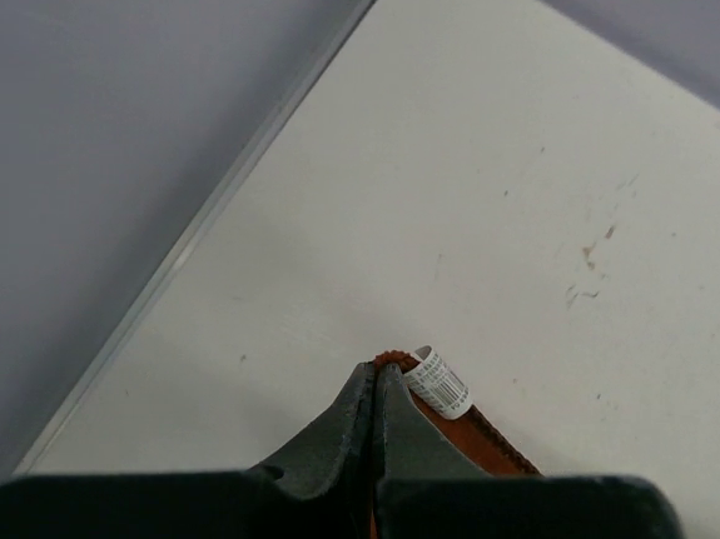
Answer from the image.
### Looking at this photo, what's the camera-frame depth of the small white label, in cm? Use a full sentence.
The distance from the camera to the small white label comes out to 13.6 cm.

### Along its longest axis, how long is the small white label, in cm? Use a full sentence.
In the real world, the longest dimension of the small white label is about 2.0 cm.

